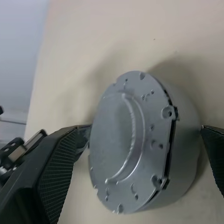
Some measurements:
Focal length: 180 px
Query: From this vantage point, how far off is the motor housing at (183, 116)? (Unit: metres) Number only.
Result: 0.092
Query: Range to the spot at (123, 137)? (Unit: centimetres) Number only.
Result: 10.5
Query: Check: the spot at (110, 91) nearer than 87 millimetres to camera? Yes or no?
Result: No.
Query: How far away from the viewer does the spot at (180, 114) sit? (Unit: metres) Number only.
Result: 0.091
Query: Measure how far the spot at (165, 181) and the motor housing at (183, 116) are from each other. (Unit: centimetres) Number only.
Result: 3.3
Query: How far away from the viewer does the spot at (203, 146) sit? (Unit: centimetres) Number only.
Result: 9.8
